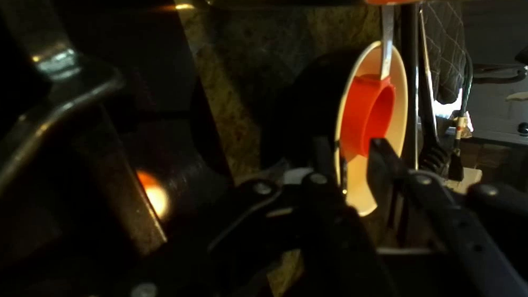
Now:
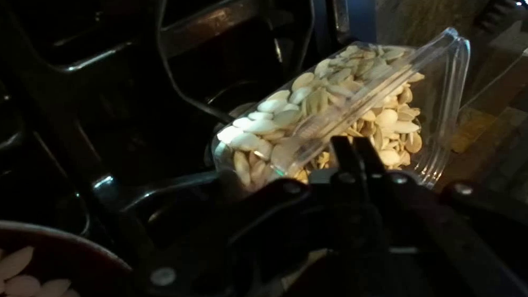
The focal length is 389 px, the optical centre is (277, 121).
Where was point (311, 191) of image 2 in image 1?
on the gripper
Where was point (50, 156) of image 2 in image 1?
out of view
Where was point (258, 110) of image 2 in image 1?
out of view
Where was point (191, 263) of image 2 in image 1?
on the gripper
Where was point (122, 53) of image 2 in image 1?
out of view
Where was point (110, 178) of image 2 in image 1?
out of view
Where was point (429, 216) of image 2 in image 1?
on the gripper
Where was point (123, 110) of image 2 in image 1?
out of view
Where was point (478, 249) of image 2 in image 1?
on the gripper
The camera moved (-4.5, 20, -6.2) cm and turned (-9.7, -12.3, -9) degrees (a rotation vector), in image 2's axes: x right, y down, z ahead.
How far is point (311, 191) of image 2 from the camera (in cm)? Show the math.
Same point in image 1: it moves with the camera, so can't triangulate
Depth ≈ 12.6 cm
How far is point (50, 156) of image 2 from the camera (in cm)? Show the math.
Same point in image 1: out of view, so can't triangulate
Depth ≈ 20.8 cm
